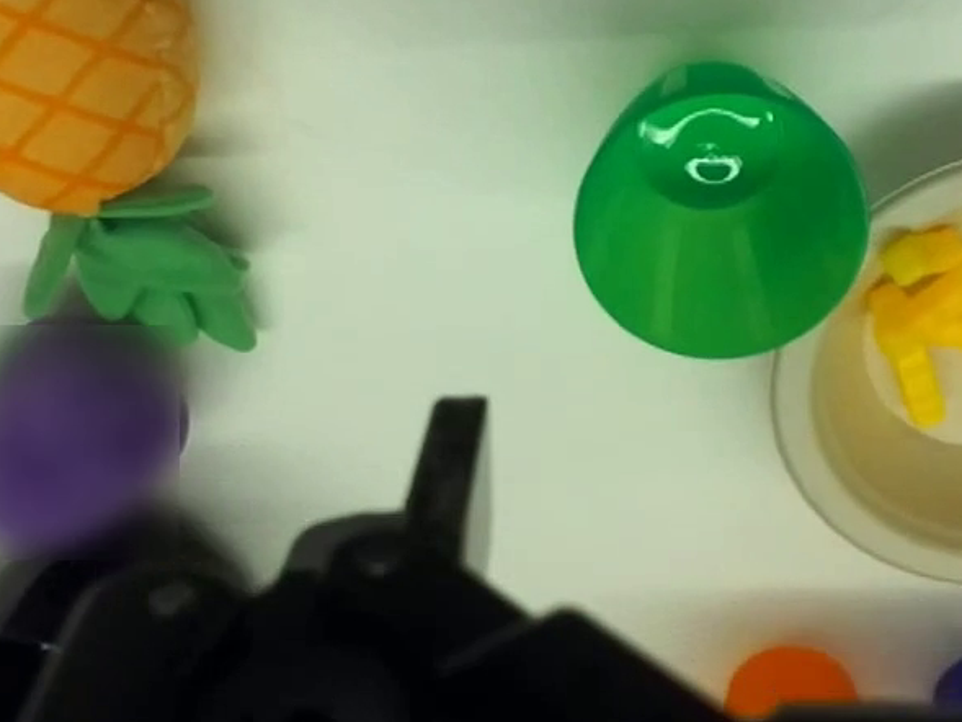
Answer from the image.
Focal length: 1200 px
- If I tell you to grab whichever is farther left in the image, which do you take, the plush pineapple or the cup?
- The plush pineapple.
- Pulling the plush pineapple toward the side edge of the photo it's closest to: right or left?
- Left.
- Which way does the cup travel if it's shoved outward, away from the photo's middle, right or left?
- Right.
